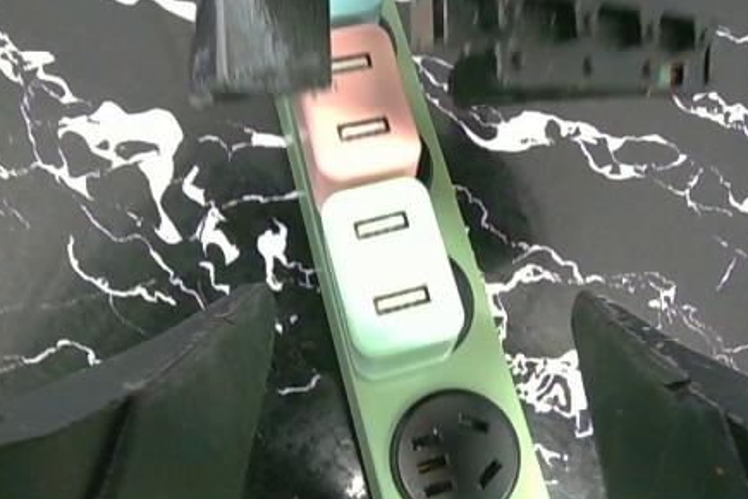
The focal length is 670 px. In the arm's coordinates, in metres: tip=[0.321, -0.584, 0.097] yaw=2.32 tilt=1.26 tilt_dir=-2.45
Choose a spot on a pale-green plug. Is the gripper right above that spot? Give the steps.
Pale-green plug: pixel (382, 279)
Spot straight below the gripper: (423, 310)
Offset right in the picture: about -0.009 m
Offset up in the picture: about 0.006 m
Picture right, in the arm's axes = (cos(yaw), sin(yaw)) = (cos(2.32), sin(2.32)) = (-0.681, 0.732)
Picture up, in the arm's axes = (-sin(yaw), cos(yaw)) = (-0.732, -0.681)
Move = offset right * picture right + offset up * picture up = -0.009 * (-0.681, 0.732) + 0.006 * (-0.732, -0.681) = (0.002, -0.011) m
Goal = tip + move = (0.321, -0.584) + (0.002, -0.011) = (0.323, -0.595) m
Distance to move = sqrt(0.002^2 + (-0.011)^2) = 0.011 m
Lined up (within 0.02 m)? 0.011 < 0.02, so yes
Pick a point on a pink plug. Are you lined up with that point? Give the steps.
Pink plug: pixel (353, 116)
Spot straight below the gripper: (423, 310)
Offset right in the picture: about -0.019 m
Offset up in the picture: about 0.046 m
Picture right, in the arm's axes = (cos(yaw), sin(yaw)) = (cos(2.32), sin(2.32)) = (-0.681, 0.732)
Picture up, in the arm's axes = (-sin(yaw), cos(yaw)) = (-0.732, -0.681)
Move = offset right * picture right + offset up * picture up = -0.019 * (-0.681, 0.732) + 0.046 * (-0.732, -0.681) = (-0.021, -0.045) m
Goal = tip + move = (0.321, -0.584) + (-0.021, -0.045) = (0.300, -0.629) m
Distance to move = sqrt((-0.021)^2 + (-0.045)^2) = 0.050 m
Lined up (within 0.02 m)? 0.050 >= 0.02, so no
